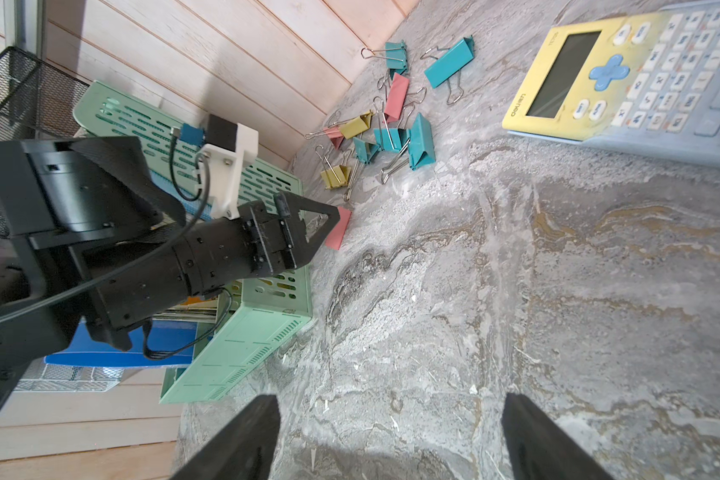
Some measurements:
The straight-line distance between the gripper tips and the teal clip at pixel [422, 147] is 24.7 cm.
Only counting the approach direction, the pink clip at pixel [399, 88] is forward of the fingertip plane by 33.7 cm.
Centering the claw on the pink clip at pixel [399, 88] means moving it 0.4 cm right and 9.2 cm up.
